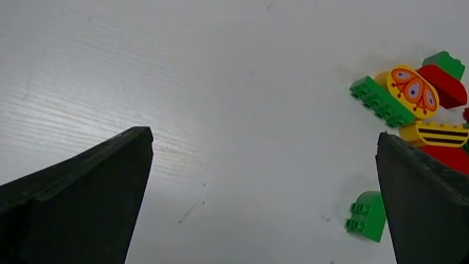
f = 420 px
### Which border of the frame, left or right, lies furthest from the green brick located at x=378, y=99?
left

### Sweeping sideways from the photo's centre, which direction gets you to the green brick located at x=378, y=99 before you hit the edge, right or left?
right

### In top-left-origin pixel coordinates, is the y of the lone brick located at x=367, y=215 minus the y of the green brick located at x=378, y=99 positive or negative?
positive

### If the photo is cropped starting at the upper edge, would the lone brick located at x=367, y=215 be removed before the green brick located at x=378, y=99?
no

